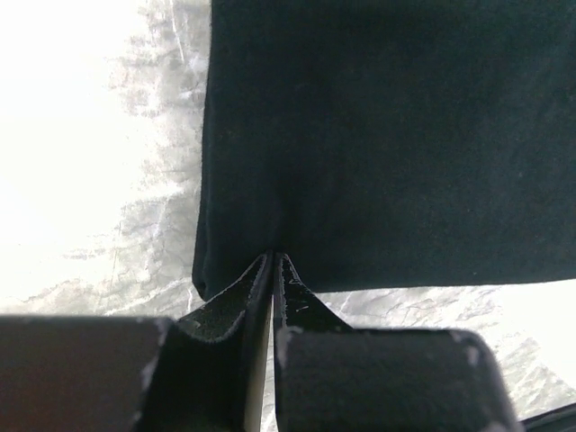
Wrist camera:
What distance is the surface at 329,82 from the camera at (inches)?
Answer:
I'd estimate 5.0 in.
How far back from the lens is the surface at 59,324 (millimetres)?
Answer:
34 mm from the camera.
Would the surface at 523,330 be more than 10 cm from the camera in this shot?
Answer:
yes
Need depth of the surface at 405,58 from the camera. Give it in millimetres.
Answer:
The surface at 405,58 sits about 131 mm away.
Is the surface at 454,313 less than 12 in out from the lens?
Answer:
yes
